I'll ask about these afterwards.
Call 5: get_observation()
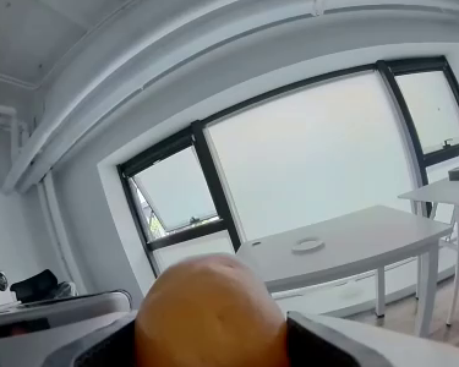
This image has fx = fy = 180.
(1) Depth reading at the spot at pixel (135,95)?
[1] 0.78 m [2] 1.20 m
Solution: 2
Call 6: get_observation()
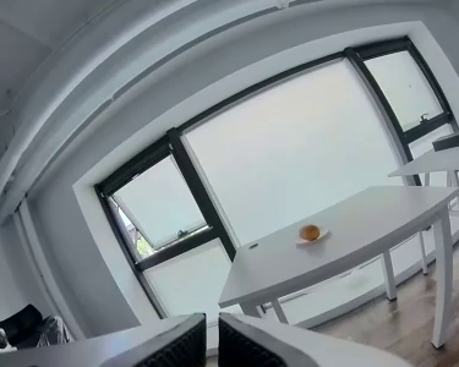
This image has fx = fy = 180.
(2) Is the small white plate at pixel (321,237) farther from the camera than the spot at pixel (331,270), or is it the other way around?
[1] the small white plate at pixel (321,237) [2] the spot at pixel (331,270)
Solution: 1
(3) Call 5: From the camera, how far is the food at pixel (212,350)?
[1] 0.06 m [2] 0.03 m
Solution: 1
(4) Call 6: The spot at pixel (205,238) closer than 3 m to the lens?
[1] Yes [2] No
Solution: 1
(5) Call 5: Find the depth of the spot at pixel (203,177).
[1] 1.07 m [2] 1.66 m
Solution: 2
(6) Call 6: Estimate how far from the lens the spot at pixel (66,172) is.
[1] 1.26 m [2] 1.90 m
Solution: 1
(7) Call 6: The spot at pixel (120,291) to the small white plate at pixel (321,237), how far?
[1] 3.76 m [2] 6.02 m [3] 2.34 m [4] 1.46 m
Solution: 4
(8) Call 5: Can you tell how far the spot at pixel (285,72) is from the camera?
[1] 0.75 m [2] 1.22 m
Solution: 2
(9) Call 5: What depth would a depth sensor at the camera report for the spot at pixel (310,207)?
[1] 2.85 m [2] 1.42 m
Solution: 2
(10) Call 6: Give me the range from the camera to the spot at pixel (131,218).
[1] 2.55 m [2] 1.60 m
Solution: 2
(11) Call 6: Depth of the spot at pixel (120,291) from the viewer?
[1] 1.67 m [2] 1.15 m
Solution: 2
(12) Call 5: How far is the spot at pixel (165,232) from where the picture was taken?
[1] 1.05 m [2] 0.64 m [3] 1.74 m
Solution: 3
